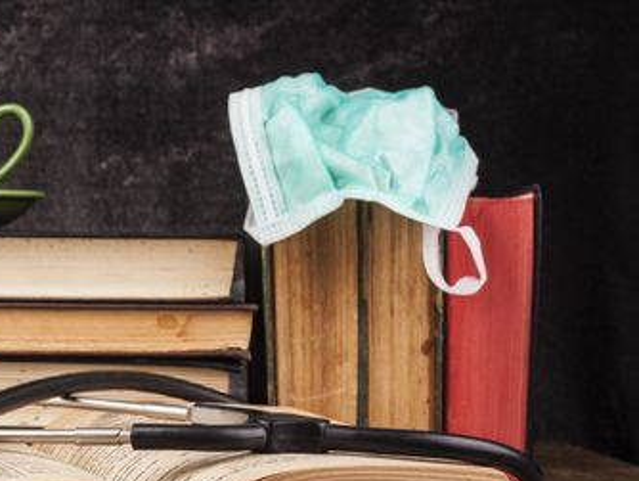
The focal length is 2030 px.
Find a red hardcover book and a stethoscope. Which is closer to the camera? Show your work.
Red hardcover book: pixel (494, 322), depth ~ 117.9 cm
Stethoscope: pixel (190, 428), depth ~ 96.7 cm
Comparison: 96.7 < 117.9
Closer: stethoscope
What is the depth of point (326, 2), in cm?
158.5
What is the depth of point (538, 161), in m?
1.595
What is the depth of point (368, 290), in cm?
118.7
